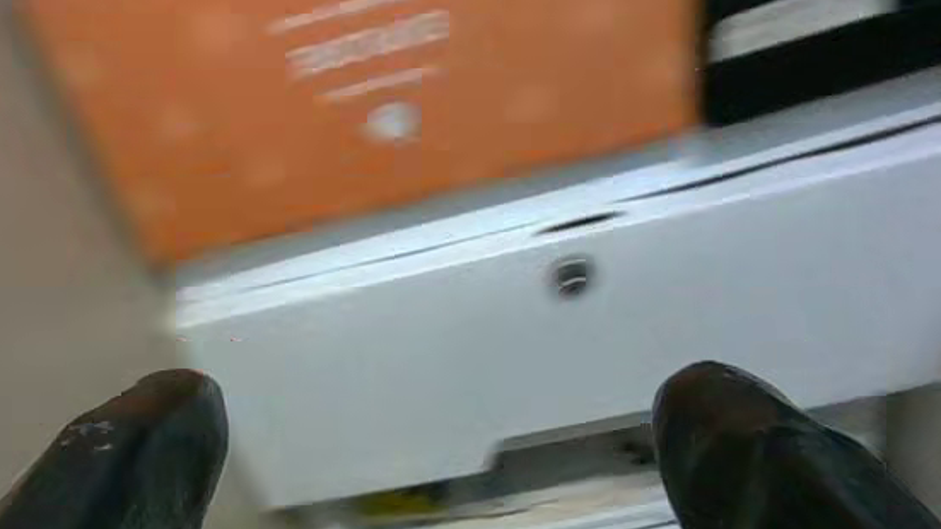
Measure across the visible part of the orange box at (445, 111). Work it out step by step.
True size ≈ 28.2 cm
Edge pixels: (75, 111), (695, 111)
Size in pixels = 695 - 75 = 620 px
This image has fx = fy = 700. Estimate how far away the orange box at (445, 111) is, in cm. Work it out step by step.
Depth = focal length × true size / size in pixels = 700 × 28.2 / 620 = 31.8 cm
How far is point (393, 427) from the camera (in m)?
0.404
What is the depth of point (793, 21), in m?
0.302
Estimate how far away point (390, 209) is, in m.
0.348
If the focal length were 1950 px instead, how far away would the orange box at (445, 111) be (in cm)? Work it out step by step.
Depth = focal length × true size / size in pixels = 1950 × 28.2 / 620 = 88.7 cm
